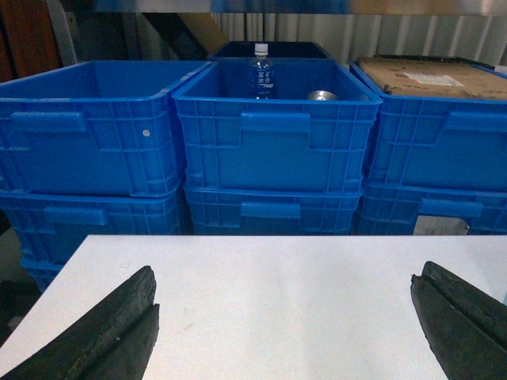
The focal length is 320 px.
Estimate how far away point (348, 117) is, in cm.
47.3
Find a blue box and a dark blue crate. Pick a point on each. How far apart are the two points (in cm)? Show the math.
Blue box: at (287, 142), depth ~ 49.8 cm
Dark blue crate: at (440, 142), depth ~ 52.2 cm
Offset in the image plane ~ 25.3 cm
Depth offset = 52.2 - 49.8 = 2.4 cm
Total distance = sqrt(offset in the image plane**2 + depth offset**2) = sqrt(25.3**2 + 2.4**2) = 25.4 cm
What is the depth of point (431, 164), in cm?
54.4
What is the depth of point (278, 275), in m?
0.45
